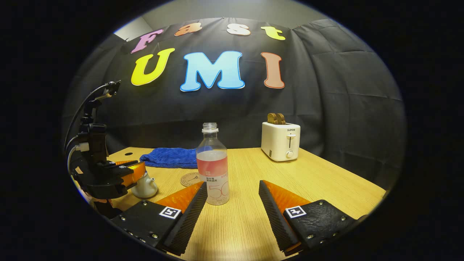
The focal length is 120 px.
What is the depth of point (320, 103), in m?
0.592
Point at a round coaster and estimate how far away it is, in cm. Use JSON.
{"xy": [190, 178], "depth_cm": 31.0}
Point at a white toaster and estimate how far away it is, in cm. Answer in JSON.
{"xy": [279, 135], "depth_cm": 39.4}
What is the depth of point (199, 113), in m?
0.589
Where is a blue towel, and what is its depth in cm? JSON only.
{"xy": [173, 158], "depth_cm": 42.3}
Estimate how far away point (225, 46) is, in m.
0.514
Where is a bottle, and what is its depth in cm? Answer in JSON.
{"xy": [211, 150], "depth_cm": 18.0}
